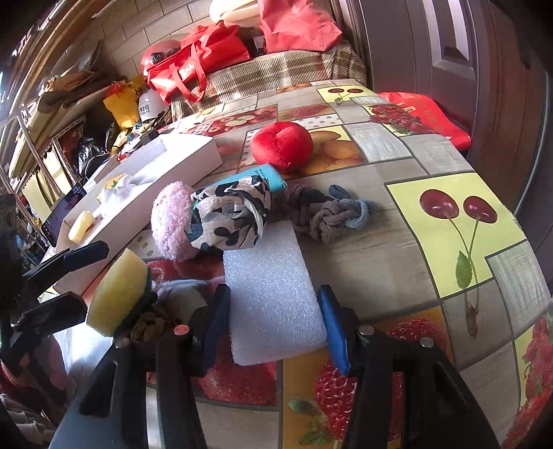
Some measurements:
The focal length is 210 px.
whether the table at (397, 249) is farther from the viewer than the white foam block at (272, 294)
yes
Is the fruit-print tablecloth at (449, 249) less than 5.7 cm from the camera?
no
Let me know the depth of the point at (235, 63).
57.1 cm
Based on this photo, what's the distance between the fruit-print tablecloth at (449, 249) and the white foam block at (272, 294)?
13.0 cm
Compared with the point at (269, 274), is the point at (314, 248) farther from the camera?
yes
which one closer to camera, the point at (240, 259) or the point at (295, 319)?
the point at (295, 319)
